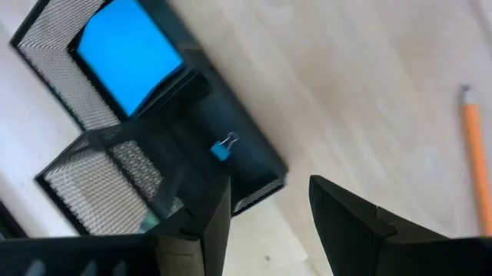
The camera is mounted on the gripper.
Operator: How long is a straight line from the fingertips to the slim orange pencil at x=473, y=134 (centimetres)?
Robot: 16.5 cm away.
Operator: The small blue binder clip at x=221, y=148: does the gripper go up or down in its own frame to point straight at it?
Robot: Move down.
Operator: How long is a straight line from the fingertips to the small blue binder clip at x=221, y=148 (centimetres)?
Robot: 11.4 cm away.
